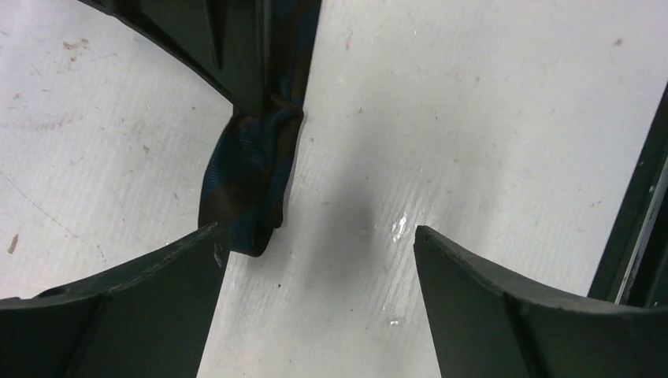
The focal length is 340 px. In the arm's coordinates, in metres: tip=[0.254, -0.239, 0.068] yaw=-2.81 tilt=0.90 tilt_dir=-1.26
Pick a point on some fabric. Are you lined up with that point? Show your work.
Fabric: at (246, 176)
Going straight down, the gripper lands at: (323, 221)
Offset right in the image ≈ -0.041 m
Offset up in the image ≈ 0.027 m
Image right, in the arm's axes = (cos(yaw), sin(yaw)) = (cos(-2.81), sin(-2.81)) = (-0.946, -0.326)
Image up, in the arm's axes = (-sin(yaw), cos(yaw)) = (0.326, -0.946)
Move = offset right × image right + offset up × image up = -0.041 × (-0.946, -0.326) + 0.027 × (0.326, -0.946) = (0.048, -0.012) m
New position = tip + move = (0.254, -0.239) + (0.048, -0.012) = (0.302, -0.251) m
Length of the move = √(0.048² + (-0.012)²) = 0.049 m
Lined up (within 0.02 m)? 0.049 ≥ 0.02, so no
